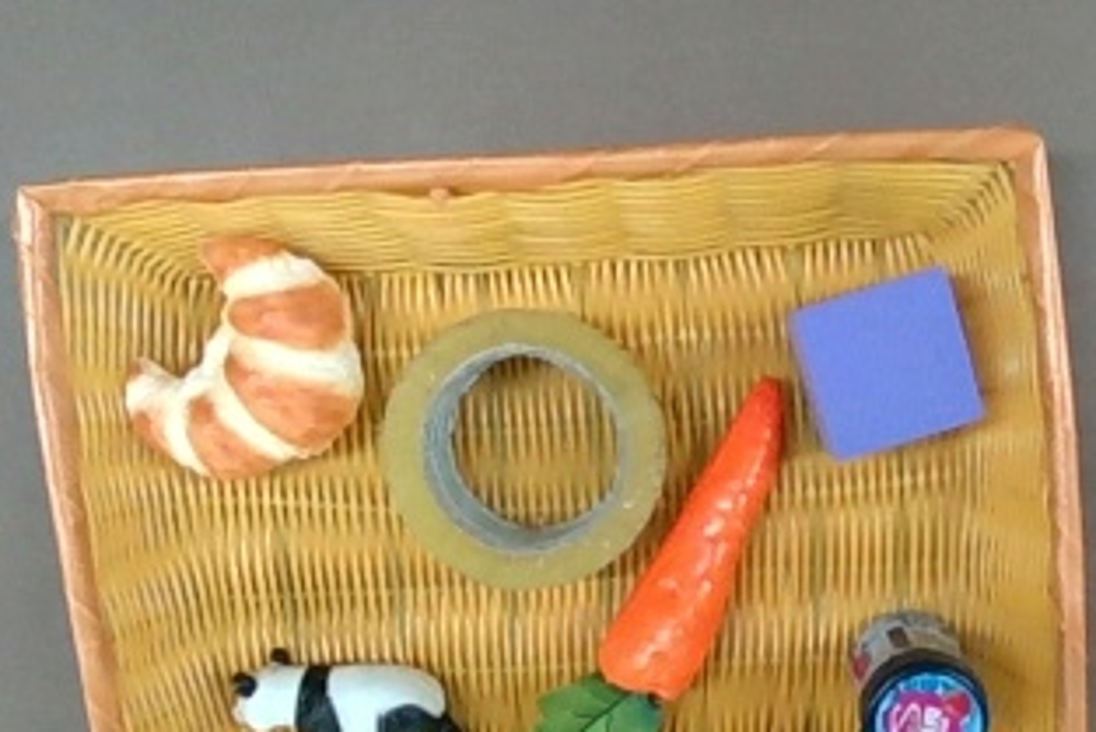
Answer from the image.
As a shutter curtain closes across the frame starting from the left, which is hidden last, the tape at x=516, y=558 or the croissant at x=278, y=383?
The tape
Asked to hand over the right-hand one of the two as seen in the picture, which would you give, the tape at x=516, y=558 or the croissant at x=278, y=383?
The tape
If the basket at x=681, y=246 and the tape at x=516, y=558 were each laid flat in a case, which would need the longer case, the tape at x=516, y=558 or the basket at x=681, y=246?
The basket
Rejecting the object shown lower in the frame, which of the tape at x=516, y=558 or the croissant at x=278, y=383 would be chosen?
The croissant
